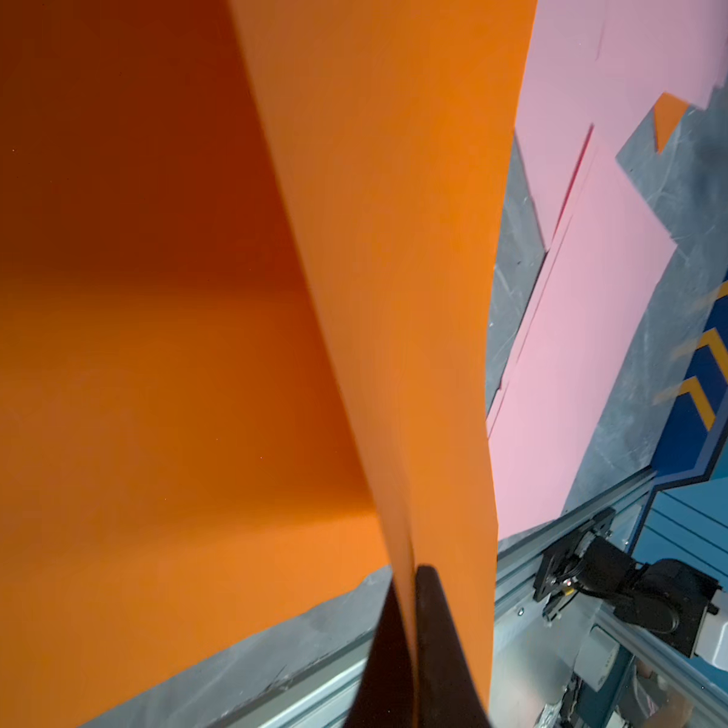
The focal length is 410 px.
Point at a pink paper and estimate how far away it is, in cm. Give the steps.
Position in the image: (610, 253)
Endpoints: (510, 534), (633, 187)
Size in pixels = sqrt((633 - 510)^2 + (534 - 187)^2) = 368 px
Physical size ≈ 29.5 cm
Depth = focal length * physical size / size in pixels = 410 * 29.5 / 368 = 32.9 cm
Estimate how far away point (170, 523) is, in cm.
15.0
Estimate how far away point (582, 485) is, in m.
0.481
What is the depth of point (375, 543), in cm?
24.1
